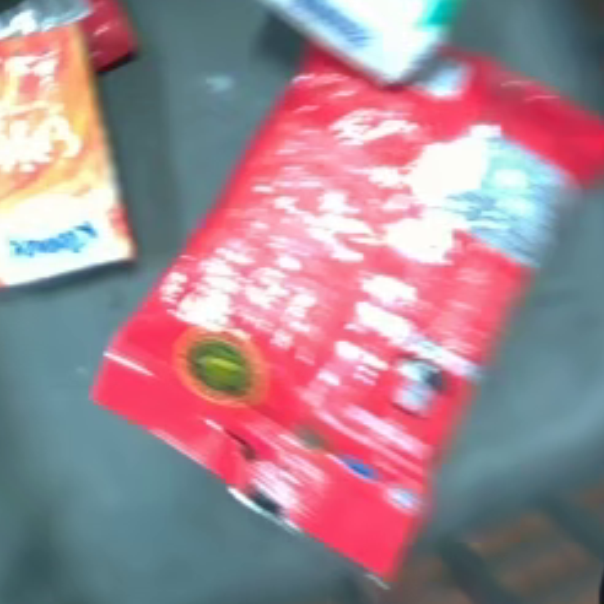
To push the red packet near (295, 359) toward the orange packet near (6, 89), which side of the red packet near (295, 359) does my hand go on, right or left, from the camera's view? right
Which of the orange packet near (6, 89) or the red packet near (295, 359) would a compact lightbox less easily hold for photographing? the red packet
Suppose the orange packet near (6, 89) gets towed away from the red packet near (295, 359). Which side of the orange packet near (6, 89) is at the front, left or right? left
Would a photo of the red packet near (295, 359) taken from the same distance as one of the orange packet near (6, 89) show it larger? yes
